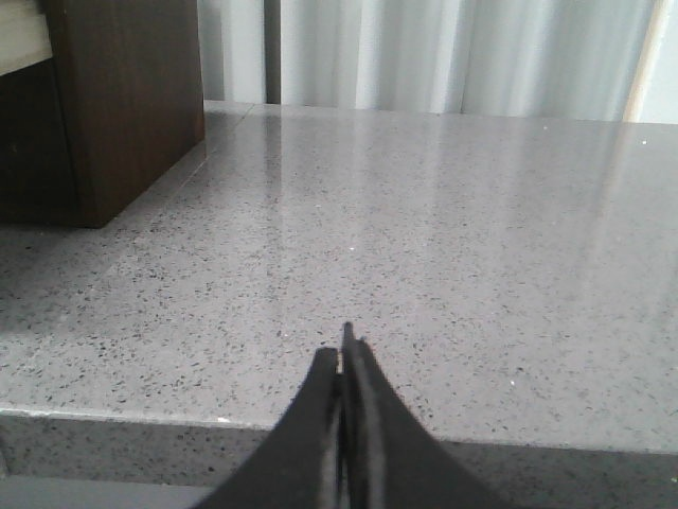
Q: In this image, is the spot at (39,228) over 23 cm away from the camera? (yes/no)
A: Yes
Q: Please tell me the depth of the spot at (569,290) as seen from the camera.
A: Approximately 32.4 cm
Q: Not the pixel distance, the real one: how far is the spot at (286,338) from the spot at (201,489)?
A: Approximately 7.7 cm
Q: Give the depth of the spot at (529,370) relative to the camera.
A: Approximately 25.3 cm
